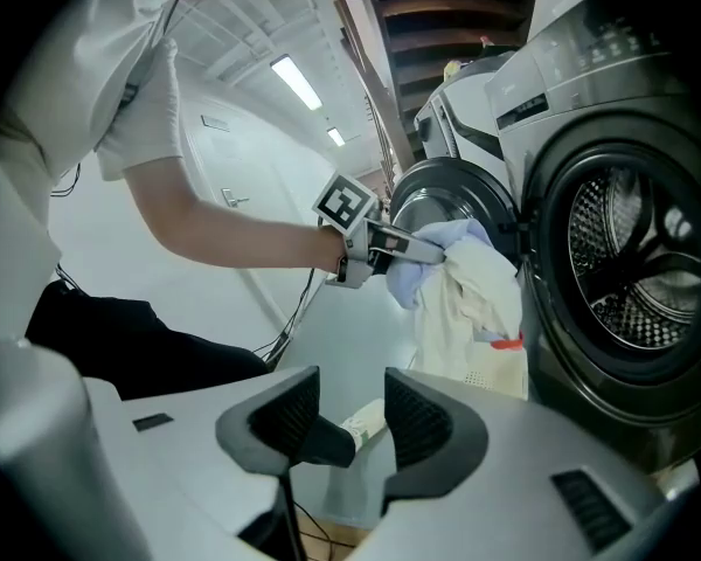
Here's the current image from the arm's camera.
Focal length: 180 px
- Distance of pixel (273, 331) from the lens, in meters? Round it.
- 1.12 m
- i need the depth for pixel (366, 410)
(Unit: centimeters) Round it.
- 53 cm
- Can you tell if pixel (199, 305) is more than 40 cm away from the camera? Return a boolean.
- true
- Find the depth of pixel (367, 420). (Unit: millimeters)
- 492 mm
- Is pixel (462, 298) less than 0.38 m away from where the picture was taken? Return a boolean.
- true
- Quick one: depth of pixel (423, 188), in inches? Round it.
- 18 in
